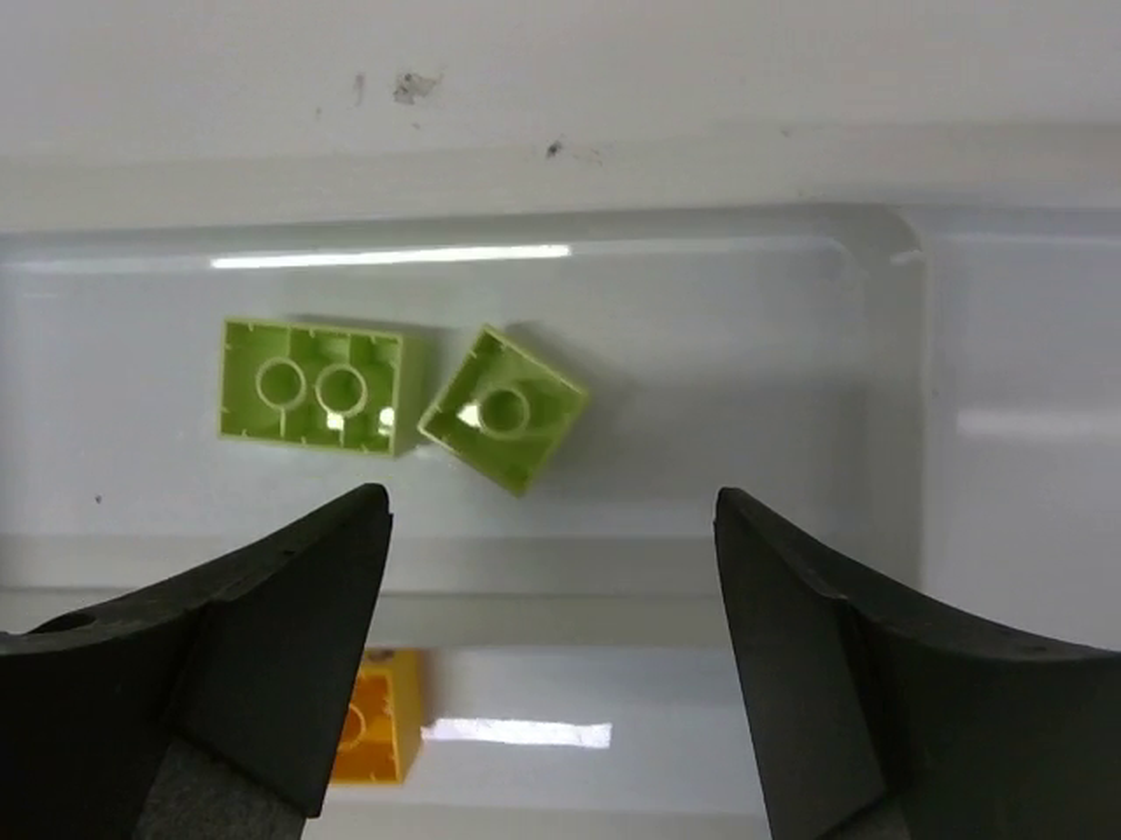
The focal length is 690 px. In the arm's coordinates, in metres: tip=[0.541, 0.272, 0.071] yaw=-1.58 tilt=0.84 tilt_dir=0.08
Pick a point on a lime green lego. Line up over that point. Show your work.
Lime green lego: at (508, 410)
Where the gripper would land: (571, 479)
Offset right in the picture ~ -0.013 m
Offset up in the picture ~ 0.019 m
Picture right, in the arm's axes = (cos(yaw), sin(yaw)) = (cos(-1.58), sin(-1.58)) = (-0.009, -1.000)
Picture up, in the arm's axes = (-sin(yaw), cos(yaw)) = (1.000, -0.009)
Move = offset right * picture right + offset up * picture up = -0.013 * (-0.009, -1.000) + 0.019 * (1.000, -0.009) = (0.019, 0.013) m
Target = tip + move = (0.541, 0.272) + (0.019, 0.013) = (0.560, 0.285) m
Length of the move = sqrt(0.019**2 + 0.013**2) = 0.023 m
Lined up before the move (within 0.02 m)? 0.023 >= 0.02, so no
